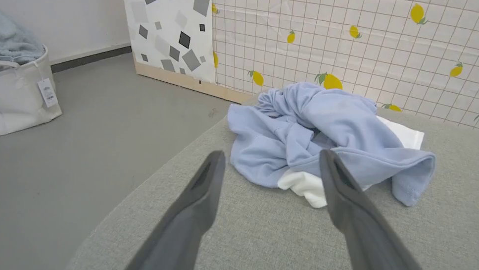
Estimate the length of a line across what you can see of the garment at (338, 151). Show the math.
Actual size: about 23.6 cm
Edges: (228, 121), (432, 177)
Size in the image = sqrt((432 - 228)^2 + (177 - 121)^2) = 212 px
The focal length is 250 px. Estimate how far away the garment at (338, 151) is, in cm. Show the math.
Distance = focal length * actual size / size in the image = 250 * 23.6 / 212 = 27.8 cm
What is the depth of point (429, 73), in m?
0.779
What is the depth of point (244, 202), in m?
0.248
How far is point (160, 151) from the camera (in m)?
0.843
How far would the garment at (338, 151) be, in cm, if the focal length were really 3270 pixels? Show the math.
Distance = focal length * actual size / size in the image = 3270 * 23.6 / 212 = 364.0 cm
